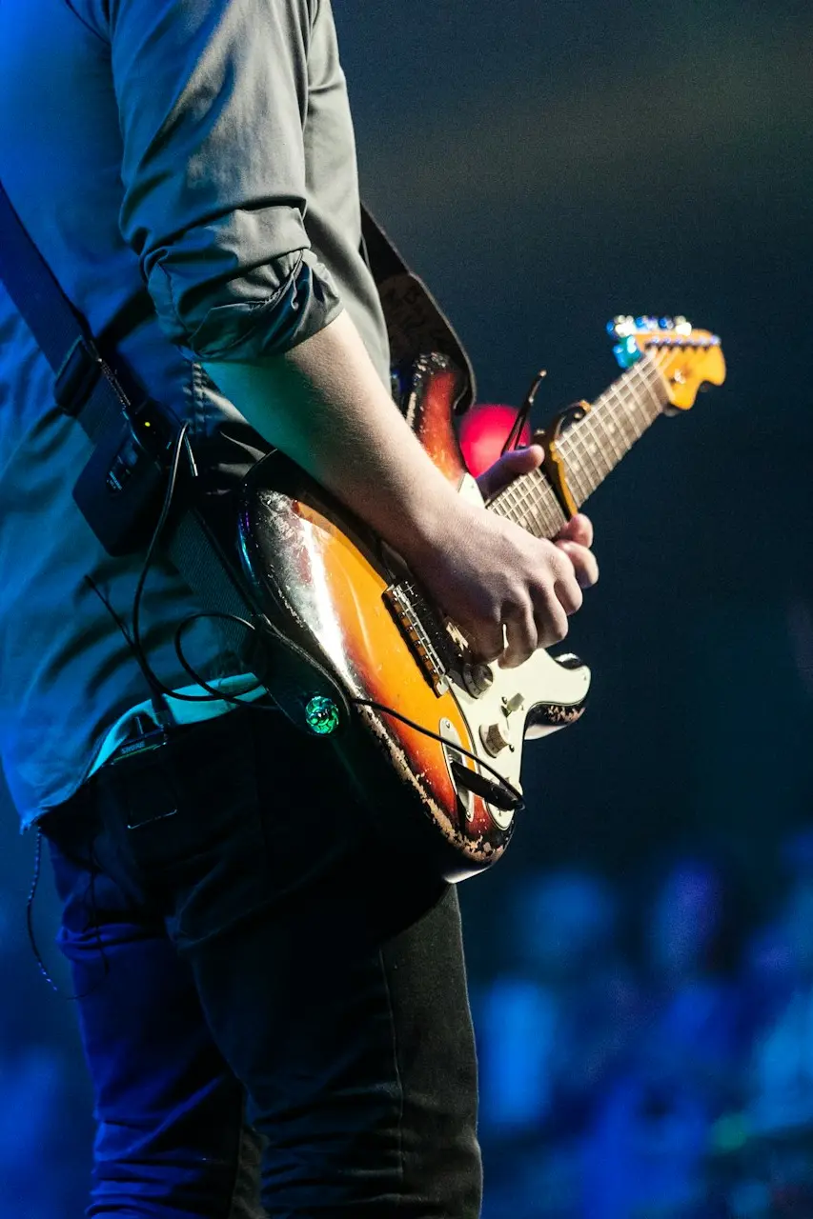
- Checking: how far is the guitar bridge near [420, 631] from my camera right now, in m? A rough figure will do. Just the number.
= 2.18
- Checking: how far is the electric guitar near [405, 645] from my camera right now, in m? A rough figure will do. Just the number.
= 2.14
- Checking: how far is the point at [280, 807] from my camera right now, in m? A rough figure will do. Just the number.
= 2.01
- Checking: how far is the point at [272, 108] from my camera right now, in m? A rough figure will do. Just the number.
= 1.99
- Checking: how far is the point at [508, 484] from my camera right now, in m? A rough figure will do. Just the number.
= 2.71
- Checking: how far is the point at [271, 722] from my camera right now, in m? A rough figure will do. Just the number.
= 2.04
